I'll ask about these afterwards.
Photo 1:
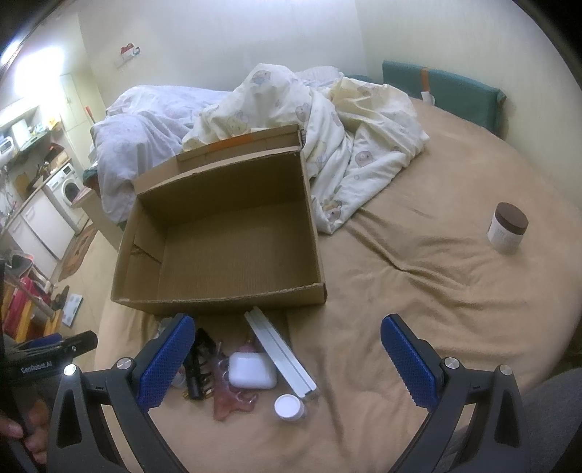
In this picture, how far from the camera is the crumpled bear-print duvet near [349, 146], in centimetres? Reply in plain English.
The distance between the lens and the crumpled bear-print duvet near [349, 146] is 43.8 cm.
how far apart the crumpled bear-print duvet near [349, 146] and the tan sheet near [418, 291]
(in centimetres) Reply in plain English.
The straight-line distance between the crumpled bear-print duvet near [349, 146] and the tan sheet near [418, 291] is 34.0 cm.
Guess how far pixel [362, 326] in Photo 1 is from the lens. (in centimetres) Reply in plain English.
Pixel [362, 326] in Photo 1 lies at roughly 24.6 cm from the camera.
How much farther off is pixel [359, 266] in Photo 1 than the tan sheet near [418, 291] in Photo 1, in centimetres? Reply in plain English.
Pixel [359, 266] in Photo 1 is farther from the camera than the tan sheet near [418, 291] in Photo 1 by 5.1 cm.
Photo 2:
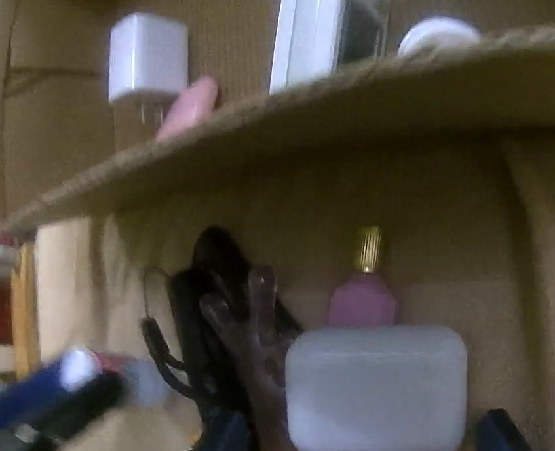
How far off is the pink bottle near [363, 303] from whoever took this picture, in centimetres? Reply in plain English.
From the lens, the pink bottle near [363, 303] is about 12.5 cm away.
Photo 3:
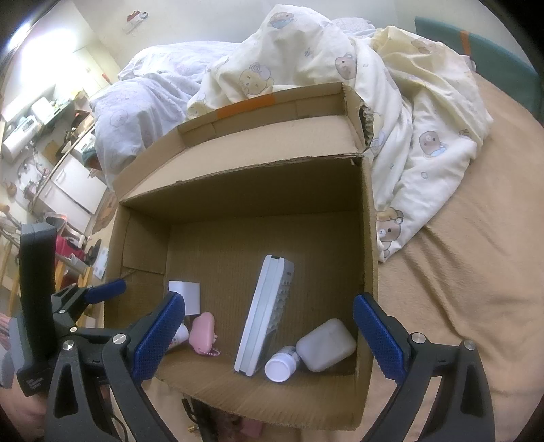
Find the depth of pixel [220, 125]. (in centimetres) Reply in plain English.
From where the picture was taken, pixel [220, 125] is about 29.9 cm away.
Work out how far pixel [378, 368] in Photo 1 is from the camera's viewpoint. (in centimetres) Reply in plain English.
The camera is separated from pixel [378, 368] in Photo 1 by 20.8 cm.
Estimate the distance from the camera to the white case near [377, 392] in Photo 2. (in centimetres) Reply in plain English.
The camera is separated from the white case near [377, 392] in Photo 2 by 10.0 cm.
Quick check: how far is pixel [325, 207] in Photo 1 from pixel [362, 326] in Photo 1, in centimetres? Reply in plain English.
The estimated distance from pixel [362, 326] in Photo 1 to pixel [325, 207] in Photo 1 is 21.7 cm.
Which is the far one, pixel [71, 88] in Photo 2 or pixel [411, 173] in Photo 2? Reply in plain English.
Of pixel [71, 88] in Photo 2 and pixel [411, 173] in Photo 2, the one farther from the camera is pixel [71, 88] in Photo 2.
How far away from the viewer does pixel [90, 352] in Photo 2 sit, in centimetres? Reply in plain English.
Measured from the camera, pixel [90, 352] in Photo 2 is 16.0 cm away.
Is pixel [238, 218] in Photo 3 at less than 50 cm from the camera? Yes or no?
yes
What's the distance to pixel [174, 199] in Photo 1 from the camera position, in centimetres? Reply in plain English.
Pixel [174, 199] in Photo 1 sits 32.5 cm from the camera.
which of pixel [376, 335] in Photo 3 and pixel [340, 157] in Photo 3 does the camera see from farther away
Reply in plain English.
Given pixel [376, 335] in Photo 3 and pixel [340, 157] in Photo 3, the farther one from the lens is pixel [340, 157] in Photo 3.
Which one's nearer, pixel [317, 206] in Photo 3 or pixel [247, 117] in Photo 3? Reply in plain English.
Between pixel [317, 206] in Photo 3 and pixel [247, 117] in Photo 3, the lens is nearest to pixel [317, 206] in Photo 3.
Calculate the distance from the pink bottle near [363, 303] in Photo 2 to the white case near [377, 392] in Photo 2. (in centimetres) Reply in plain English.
The distance from the pink bottle near [363, 303] in Photo 2 to the white case near [377, 392] in Photo 2 is 3.2 cm.
